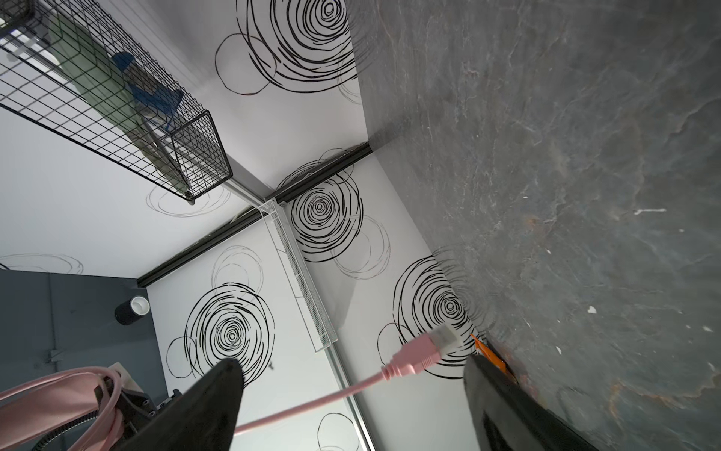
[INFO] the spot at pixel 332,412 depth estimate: 71.8 centimeters
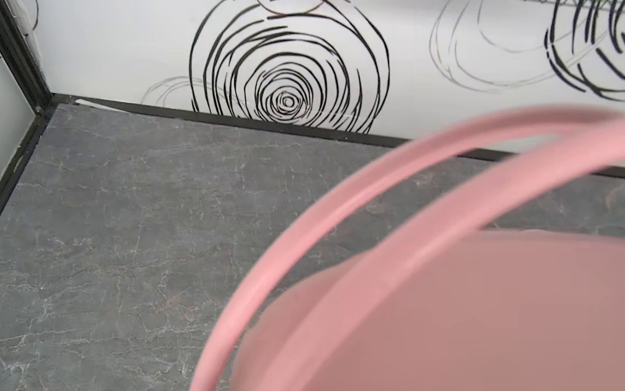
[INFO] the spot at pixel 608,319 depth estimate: 7.4 centimeters
